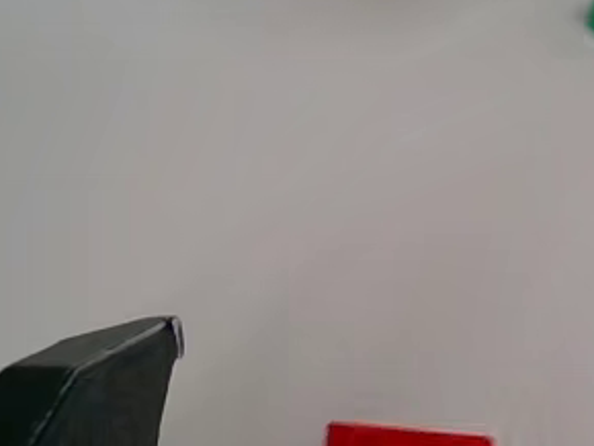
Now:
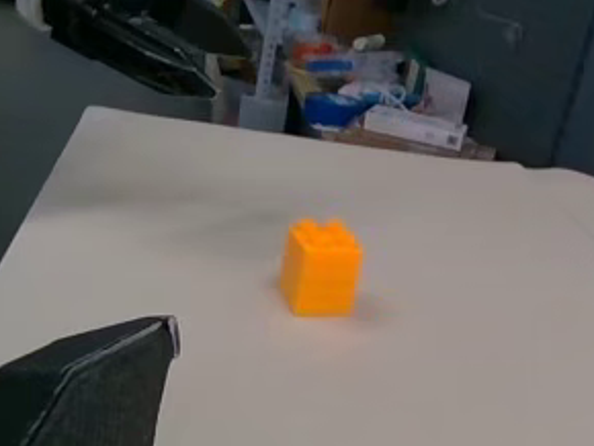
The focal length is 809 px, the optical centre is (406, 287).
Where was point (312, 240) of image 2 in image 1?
out of view
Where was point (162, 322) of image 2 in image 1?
on the gripper
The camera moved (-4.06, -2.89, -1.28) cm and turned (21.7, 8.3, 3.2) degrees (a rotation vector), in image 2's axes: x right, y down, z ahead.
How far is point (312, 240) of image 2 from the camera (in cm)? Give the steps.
Same point in image 1: out of view, so can't triangulate
Depth ≈ 39.8 cm
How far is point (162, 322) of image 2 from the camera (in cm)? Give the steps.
Same point in image 1: it moves with the camera, so can't triangulate
Depth ≈ 9.9 cm
